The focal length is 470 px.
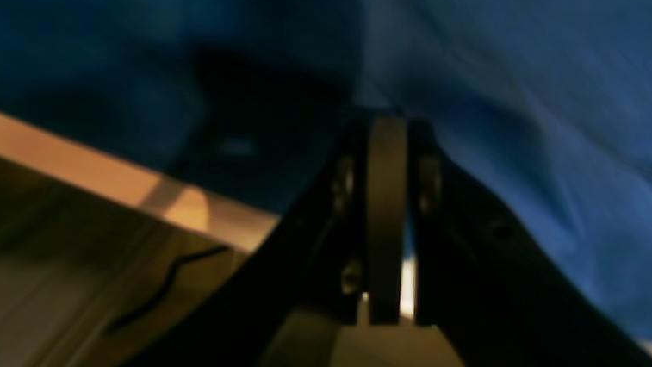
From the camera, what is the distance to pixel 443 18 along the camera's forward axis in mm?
117

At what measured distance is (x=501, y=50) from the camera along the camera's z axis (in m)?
0.118

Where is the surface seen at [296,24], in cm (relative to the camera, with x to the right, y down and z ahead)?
(-0.7, -4.2, 13.0)

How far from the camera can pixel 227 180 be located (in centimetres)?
15.8

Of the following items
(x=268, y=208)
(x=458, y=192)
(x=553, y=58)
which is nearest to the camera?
(x=458, y=192)

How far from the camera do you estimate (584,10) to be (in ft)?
0.372

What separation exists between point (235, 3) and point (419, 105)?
5.5cm

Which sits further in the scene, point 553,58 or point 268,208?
point 268,208

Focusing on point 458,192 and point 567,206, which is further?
point 567,206

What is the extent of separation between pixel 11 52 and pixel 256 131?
70 mm

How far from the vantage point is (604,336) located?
5.5 cm

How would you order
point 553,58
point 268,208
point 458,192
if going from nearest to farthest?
point 458,192 < point 553,58 < point 268,208

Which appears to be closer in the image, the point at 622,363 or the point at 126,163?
the point at 622,363

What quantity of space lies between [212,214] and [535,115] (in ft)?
0.355

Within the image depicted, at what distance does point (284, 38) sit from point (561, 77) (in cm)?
7.6

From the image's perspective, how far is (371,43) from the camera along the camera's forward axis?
0.400 feet

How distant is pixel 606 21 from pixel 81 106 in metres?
0.150

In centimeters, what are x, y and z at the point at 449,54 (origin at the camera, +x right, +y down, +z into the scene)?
(3.2, -3.4, 12.0)

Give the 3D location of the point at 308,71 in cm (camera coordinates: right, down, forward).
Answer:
(-0.4, -3.0, 13.0)

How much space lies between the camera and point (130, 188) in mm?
165

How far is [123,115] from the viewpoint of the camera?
0.499ft

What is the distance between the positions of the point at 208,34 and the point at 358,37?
0.042m

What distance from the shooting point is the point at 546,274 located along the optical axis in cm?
6.7
